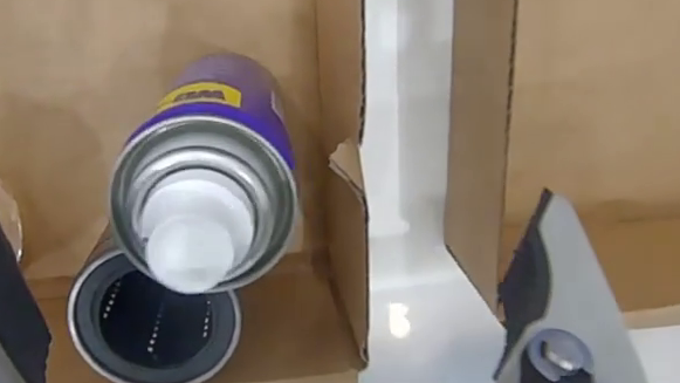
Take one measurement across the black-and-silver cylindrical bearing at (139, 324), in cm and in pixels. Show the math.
True size ≈ 5.0 cm
Opposite edges: (69, 298), (230, 359)
Size in the image = √((230 - 69)² + (359 - 298)²) = 172 px
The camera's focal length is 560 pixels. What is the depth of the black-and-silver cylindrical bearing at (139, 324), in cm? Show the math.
Distance = focal length × true size / size in the image = 560 × 5.0 / 172 = 16.3 cm
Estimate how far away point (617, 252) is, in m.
0.213
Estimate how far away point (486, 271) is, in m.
0.183
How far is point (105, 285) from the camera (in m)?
0.160
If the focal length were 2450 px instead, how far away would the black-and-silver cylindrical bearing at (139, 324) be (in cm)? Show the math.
Distance = focal length × true size / size in the image = 2450 × 5.0 / 172 = 71.2 cm
